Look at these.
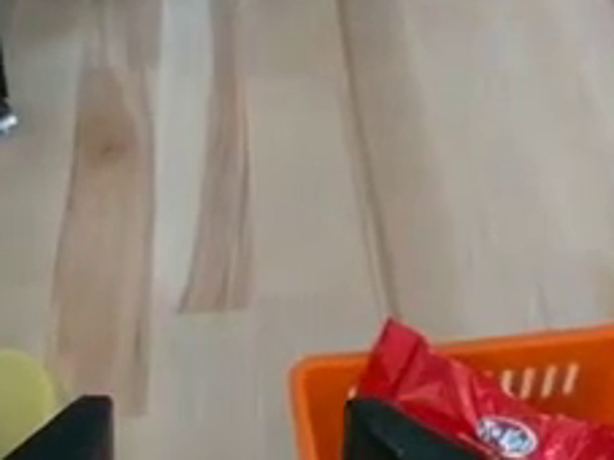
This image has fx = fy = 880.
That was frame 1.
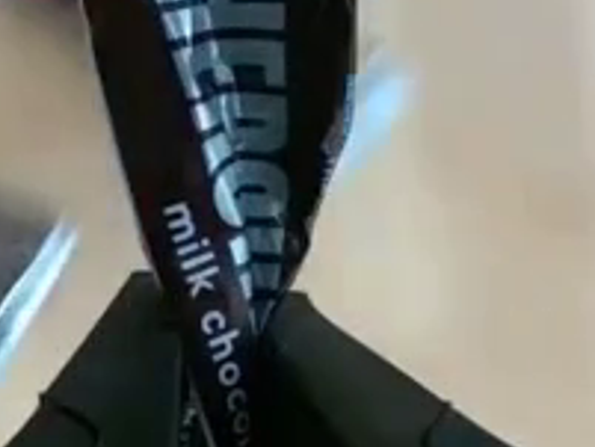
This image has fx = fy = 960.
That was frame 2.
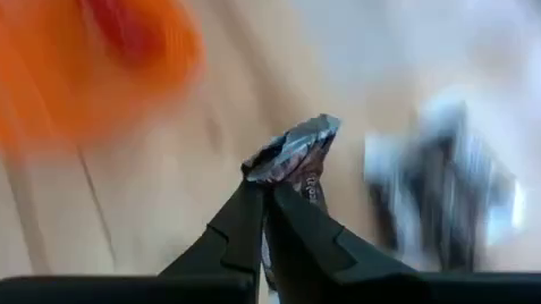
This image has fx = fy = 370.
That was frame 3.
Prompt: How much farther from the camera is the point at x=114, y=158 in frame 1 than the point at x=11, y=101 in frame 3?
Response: 8.9 in

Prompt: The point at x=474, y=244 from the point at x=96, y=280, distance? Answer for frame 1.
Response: 6.4 in

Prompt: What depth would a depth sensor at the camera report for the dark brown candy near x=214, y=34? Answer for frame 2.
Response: 3.2 in

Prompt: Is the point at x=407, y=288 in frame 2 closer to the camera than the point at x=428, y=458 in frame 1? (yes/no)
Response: No

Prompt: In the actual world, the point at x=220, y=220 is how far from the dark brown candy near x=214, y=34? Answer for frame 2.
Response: 0.6 in

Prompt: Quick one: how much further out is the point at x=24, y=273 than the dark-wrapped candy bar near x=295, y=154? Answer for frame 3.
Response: 3.4 in

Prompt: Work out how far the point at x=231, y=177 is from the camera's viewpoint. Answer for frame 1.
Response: 16.3 in

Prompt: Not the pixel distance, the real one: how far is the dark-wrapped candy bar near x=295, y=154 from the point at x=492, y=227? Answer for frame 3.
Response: 7.5 in

